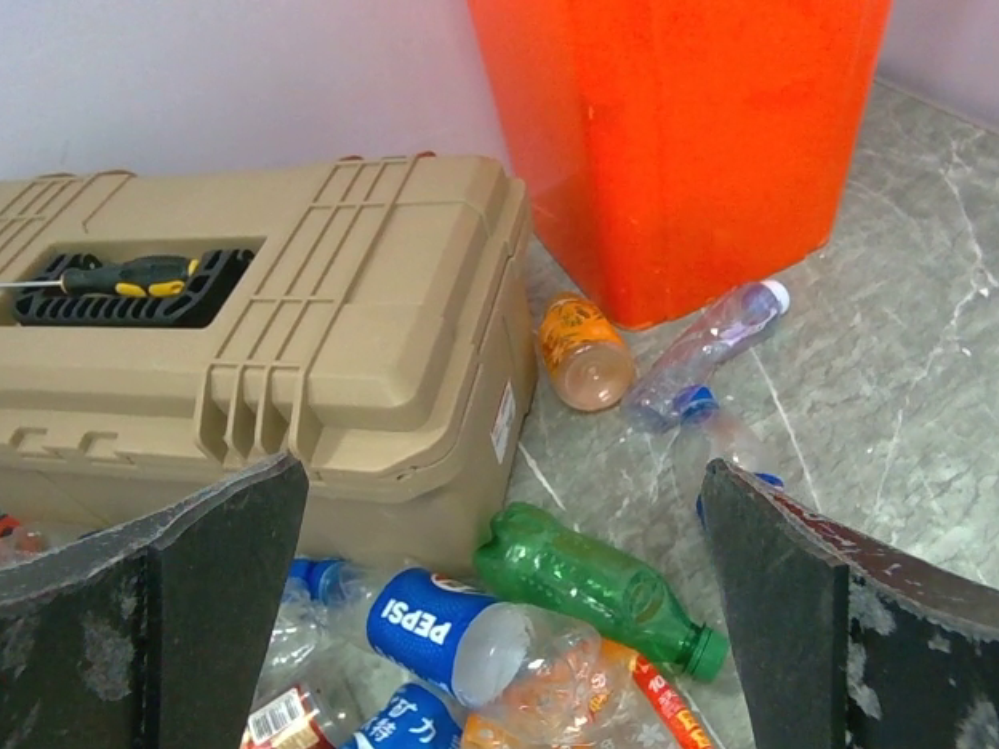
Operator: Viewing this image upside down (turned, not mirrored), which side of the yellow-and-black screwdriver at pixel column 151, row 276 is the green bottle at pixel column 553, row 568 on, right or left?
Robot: left
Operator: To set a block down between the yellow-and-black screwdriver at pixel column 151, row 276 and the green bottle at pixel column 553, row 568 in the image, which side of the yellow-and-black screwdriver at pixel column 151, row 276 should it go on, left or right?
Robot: right
